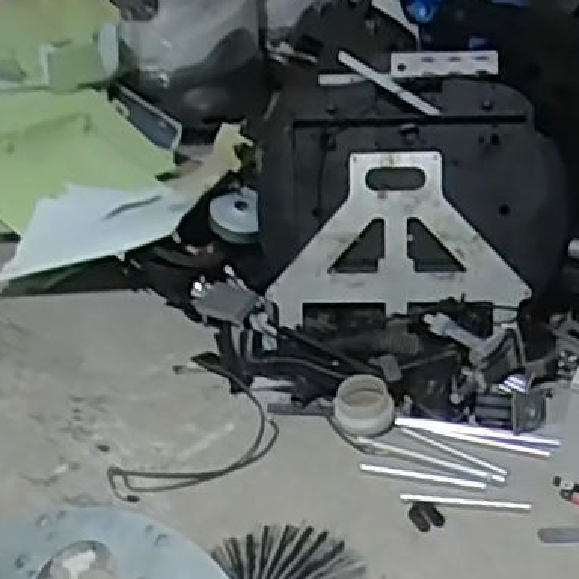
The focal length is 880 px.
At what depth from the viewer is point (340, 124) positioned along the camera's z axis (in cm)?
162.3

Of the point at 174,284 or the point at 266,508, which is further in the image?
the point at 174,284

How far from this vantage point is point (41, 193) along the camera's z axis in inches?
84.09

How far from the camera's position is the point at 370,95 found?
1.643 m

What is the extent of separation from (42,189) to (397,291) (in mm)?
958

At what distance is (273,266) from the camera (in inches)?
68.49

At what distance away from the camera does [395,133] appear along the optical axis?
5.311 feet

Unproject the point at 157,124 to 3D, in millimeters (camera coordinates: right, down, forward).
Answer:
(-342, -430, 2405)

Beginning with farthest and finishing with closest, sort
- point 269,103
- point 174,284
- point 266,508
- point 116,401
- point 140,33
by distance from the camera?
point 269,103
point 140,33
point 174,284
point 116,401
point 266,508

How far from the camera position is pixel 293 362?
1.574 m

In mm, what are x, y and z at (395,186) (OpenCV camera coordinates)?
(197, -190, 1627)

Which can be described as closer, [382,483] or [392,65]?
[382,483]

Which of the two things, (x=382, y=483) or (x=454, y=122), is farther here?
(x=454, y=122)

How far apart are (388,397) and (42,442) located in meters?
0.576

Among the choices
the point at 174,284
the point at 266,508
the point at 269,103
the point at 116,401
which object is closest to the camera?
the point at 266,508

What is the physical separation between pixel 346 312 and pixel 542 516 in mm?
534

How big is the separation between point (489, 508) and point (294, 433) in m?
0.355

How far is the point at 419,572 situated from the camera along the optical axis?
3.961 feet

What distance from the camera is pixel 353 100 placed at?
5.362ft

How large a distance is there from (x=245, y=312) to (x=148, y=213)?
1.628 ft

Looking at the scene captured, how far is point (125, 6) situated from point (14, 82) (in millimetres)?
364

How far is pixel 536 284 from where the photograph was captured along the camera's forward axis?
1.621m

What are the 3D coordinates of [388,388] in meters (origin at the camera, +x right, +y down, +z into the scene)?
(0.173, 0.173, 1.520)
